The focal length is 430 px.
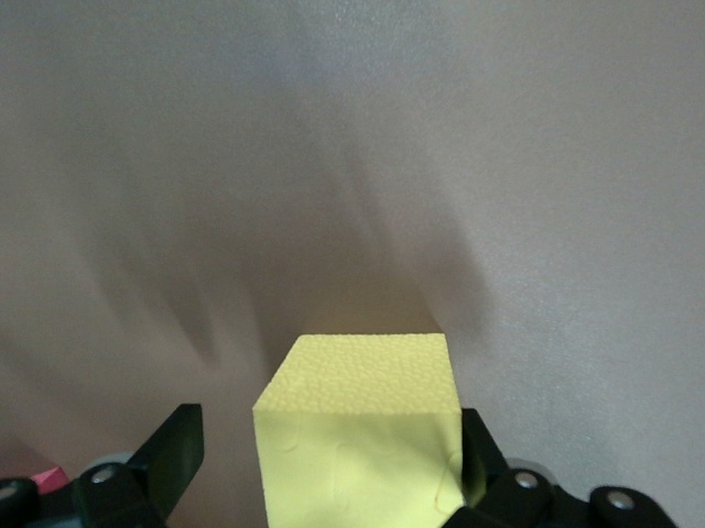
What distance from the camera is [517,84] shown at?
0.492 ft

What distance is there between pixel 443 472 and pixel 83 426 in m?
0.180

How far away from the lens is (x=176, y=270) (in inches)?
7.13

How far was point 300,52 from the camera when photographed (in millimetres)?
156

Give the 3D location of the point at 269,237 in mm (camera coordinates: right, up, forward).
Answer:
(-35, 13, 173)

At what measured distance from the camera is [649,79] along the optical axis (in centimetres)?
14.5

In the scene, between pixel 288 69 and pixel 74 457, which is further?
pixel 74 457

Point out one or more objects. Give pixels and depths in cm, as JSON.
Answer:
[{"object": "yellow cube", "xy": [358, 428], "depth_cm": 11.9}]

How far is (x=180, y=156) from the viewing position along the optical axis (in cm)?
17.0

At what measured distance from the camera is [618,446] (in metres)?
0.175

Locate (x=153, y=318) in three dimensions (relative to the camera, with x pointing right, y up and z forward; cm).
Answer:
(-8.9, -2.2, 18.7)

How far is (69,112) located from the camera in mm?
171

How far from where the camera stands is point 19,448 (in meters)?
0.212

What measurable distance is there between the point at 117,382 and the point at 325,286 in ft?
0.364

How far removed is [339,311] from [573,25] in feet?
0.436

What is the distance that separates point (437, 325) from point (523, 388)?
0.045 meters

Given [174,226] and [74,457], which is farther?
[74,457]

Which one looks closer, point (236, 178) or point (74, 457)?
point (236, 178)
